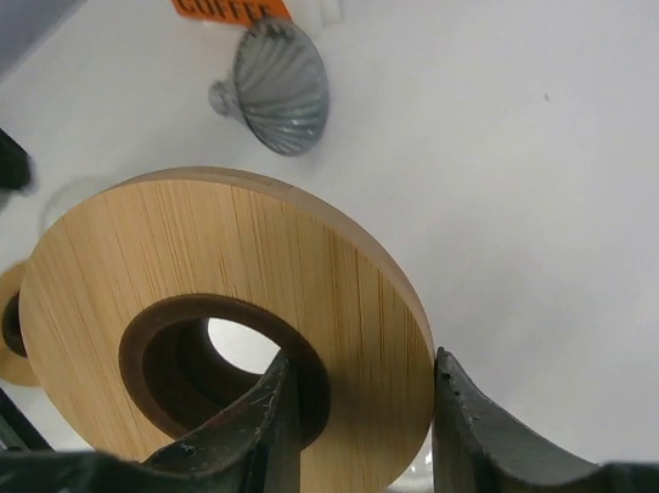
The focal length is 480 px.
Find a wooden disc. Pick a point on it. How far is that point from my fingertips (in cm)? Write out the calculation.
Where the fingertips would meet: at (375, 360), depth ≈ 14.9 cm
Wooden disc: at (16, 370), depth ≈ 42.7 cm
Forward = object depth − fingertip depth = 42.7 − 14.9 = 27.8 cm
Right of the fingertips ≈ -33.4 cm
Down from the fingertips ≈ 4.8 cm
Distance = √(forward² + right² + down²) = √(27.8² + (-33.4)² + 4.8²) = 43.7 cm
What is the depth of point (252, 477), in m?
0.061
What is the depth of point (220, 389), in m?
0.159
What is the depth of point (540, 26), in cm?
44.2
